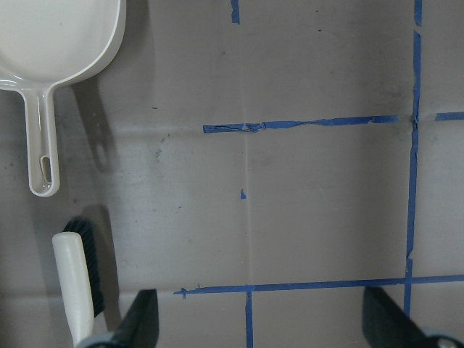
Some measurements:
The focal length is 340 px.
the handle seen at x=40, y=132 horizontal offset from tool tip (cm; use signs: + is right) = -23.5
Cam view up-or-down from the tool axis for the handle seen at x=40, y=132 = up
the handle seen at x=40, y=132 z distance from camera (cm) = 38.7
